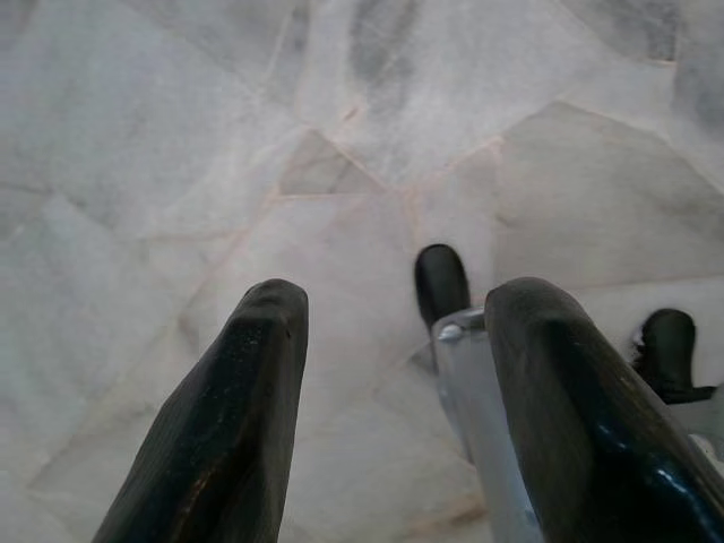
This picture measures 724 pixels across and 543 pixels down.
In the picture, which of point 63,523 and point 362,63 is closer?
point 362,63

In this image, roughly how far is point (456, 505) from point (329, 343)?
0.969 feet

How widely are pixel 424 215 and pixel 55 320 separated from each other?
551mm

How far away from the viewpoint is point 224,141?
0.62 metres

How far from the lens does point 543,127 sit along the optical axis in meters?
0.61

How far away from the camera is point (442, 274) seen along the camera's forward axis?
1.995 ft

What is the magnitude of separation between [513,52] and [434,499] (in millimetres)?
626

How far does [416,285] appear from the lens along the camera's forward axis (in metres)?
0.63

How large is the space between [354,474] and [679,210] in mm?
575

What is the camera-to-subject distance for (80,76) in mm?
629

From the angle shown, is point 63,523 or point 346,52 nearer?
point 346,52

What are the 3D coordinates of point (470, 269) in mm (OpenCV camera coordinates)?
(142, -2, 625)

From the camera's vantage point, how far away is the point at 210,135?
62.6cm

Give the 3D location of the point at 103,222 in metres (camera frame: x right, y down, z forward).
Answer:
(-0.371, -0.069, 0.644)

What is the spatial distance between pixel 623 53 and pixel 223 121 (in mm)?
540

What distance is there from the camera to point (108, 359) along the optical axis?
66.0 centimetres

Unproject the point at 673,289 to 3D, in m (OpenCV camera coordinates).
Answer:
(0.417, 0.024, 0.616)

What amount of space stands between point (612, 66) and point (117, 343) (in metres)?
0.78

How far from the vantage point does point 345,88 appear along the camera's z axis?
2.013 ft

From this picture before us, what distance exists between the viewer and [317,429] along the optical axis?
0.65m

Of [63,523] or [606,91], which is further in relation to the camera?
[63,523]
